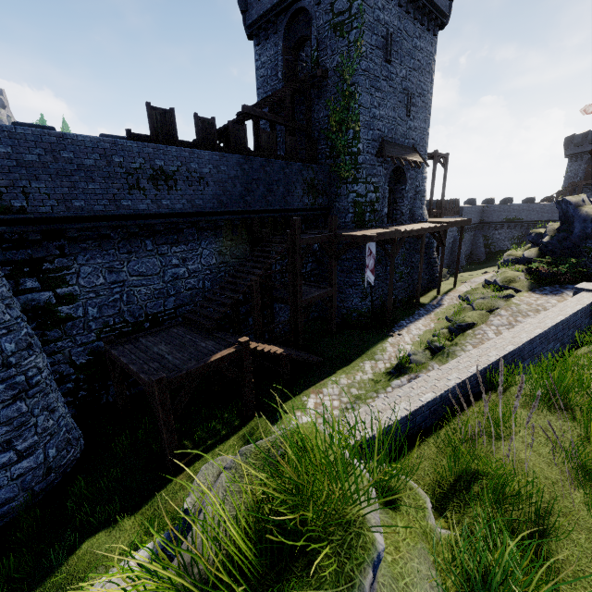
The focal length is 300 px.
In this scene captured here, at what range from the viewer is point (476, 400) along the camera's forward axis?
5.54 metres

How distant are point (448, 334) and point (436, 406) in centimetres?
1093

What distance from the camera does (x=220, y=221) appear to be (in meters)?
14.3

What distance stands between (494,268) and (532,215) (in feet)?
50.5

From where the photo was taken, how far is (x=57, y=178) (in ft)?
31.1

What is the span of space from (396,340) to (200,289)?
35.7ft

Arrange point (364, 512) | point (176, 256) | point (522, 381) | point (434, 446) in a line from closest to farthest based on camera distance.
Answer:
1. point (364, 512)
2. point (522, 381)
3. point (434, 446)
4. point (176, 256)

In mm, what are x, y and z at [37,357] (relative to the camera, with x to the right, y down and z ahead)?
(-7349, 1749, 8414)

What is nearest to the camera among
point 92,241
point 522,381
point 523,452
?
point 522,381

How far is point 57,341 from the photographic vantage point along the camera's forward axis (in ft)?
34.8

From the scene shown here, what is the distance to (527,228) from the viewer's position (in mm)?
46438

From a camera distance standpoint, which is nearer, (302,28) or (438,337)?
(438,337)

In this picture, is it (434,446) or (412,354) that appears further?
(412,354)

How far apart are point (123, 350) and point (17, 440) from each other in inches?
133

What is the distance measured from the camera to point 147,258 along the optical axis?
1245cm

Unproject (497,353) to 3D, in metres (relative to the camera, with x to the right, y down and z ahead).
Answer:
(4.25, 1.22, 6.25)

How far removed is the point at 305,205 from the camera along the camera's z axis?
18547 millimetres

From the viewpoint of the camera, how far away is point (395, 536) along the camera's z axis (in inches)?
96.6

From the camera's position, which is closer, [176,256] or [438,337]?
[176,256]

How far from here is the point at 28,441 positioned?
8.03 m

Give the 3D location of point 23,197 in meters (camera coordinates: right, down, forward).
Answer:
(-8.25, -2.98, 8.96)

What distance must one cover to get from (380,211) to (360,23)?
34.4 ft

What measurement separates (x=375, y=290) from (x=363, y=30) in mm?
15132
